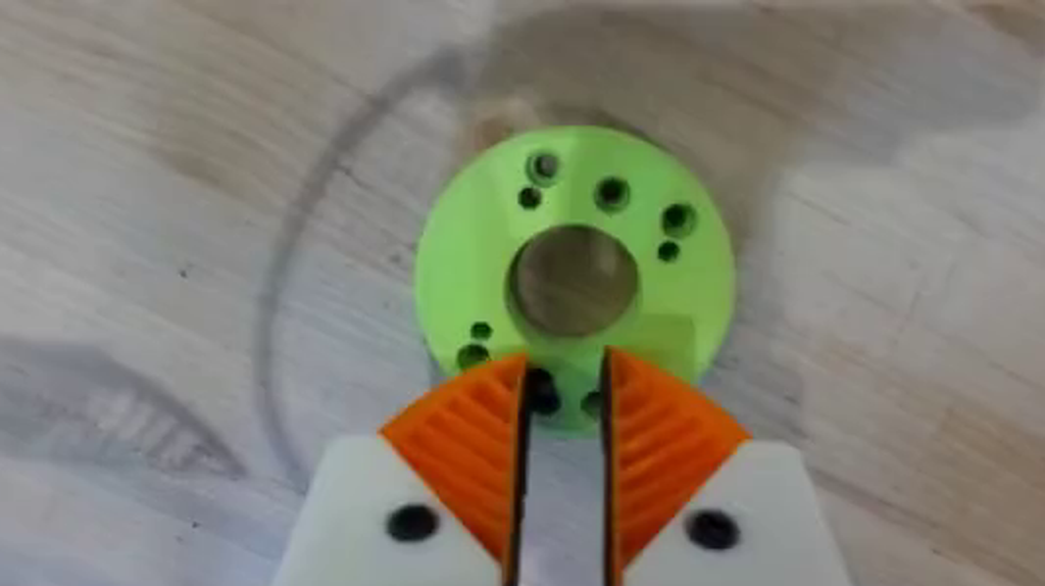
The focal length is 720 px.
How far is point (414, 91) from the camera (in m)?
0.20
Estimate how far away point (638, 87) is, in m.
0.20
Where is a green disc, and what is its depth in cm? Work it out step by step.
Location: (583, 177)
Edges: (437, 200), (719, 347)
Apparent size = sqrt((719 - 437)^2 + (347 - 200)^2) = 318 px
Real size: about 8.9 cm
Depth = focal length * real size / apparent size = 720 * 8.9 / 318 = 20.2 cm
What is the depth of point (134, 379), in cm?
23.1
